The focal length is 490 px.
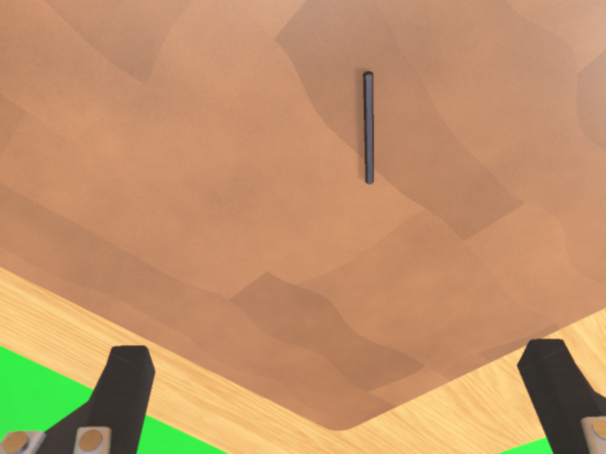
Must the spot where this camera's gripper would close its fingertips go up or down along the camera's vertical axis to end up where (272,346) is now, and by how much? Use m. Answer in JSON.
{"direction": "down", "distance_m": 0.033}

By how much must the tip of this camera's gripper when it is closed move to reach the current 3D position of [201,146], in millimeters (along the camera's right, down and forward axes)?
(-48, -63, 61)

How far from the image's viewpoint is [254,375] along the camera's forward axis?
0.287 m

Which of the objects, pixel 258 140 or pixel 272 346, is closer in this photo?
pixel 258 140

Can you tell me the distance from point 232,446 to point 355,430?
0.291ft

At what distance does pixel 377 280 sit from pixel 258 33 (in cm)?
12.9

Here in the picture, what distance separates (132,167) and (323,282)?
0.337 ft

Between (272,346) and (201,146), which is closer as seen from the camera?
(201,146)

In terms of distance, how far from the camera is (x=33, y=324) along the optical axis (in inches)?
9.98

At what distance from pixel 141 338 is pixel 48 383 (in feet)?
4.795

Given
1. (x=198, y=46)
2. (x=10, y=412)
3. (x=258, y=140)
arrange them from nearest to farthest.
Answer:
(x=198, y=46), (x=258, y=140), (x=10, y=412)

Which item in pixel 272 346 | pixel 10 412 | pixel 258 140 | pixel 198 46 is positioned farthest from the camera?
pixel 10 412

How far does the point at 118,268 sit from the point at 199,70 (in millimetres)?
106

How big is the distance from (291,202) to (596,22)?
0.124 meters

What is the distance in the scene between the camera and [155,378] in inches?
11.42

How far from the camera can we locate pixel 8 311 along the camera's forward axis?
0.246m

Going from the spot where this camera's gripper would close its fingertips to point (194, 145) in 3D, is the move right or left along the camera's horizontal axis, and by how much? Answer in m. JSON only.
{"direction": "left", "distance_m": 0.050}

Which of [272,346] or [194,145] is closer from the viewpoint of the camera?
[194,145]

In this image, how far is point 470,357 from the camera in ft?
0.935

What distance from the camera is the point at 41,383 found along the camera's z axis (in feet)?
4.873

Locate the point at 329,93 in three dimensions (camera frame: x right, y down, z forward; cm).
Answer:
(1.0, -4.7, 17.4)

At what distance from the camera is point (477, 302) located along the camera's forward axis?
0.828ft

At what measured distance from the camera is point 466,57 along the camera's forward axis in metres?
0.167

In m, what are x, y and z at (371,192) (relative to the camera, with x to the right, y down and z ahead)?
(0.028, -0.014, 0.203)

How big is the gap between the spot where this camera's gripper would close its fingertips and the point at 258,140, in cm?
9.3

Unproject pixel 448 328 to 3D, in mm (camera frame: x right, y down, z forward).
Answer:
(79, 55, 266)

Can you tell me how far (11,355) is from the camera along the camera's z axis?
1388 millimetres
